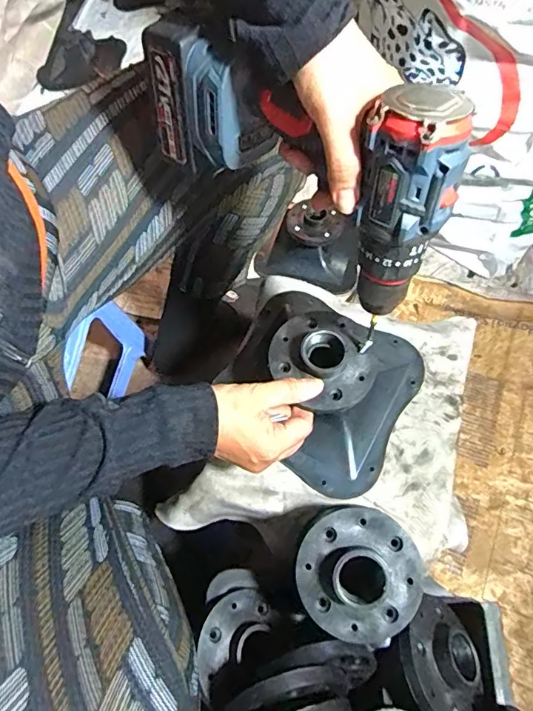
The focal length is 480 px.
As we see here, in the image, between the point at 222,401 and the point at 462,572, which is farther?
the point at 462,572

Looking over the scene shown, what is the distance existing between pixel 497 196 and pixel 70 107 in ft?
2.037

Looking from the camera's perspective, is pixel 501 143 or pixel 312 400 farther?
pixel 501 143

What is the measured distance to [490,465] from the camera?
2.325 ft

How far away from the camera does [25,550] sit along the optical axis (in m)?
0.321

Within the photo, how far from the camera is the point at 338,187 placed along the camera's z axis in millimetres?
311

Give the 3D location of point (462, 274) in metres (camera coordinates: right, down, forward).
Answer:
(0.349, -0.144, 0.858)

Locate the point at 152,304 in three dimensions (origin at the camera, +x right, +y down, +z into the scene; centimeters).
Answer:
(-19.9, -9.0, 84.4)

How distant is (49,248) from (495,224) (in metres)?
0.700

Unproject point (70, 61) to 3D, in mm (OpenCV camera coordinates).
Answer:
(-441, -663, 1085)

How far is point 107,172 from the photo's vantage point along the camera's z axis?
18.29 inches

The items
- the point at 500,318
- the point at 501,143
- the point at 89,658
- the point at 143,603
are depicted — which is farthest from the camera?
the point at 500,318

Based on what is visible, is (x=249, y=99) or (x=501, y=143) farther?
(x=501, y=143)

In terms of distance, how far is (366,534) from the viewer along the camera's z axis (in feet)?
1.237

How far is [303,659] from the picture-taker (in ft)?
1.169

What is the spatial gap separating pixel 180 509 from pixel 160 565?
54mm

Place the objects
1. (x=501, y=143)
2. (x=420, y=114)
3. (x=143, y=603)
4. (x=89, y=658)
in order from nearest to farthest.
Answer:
(x=420, y=114), (x=89, y=658), (x=143, y=603), (x=501, y=143)

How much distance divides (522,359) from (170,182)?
0.611 metres

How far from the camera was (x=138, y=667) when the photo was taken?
30.1 cm

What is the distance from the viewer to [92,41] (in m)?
1.098

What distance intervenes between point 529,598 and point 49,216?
2.380ft

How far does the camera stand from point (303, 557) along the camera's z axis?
0.380 meters

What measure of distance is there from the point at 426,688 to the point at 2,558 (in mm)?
322
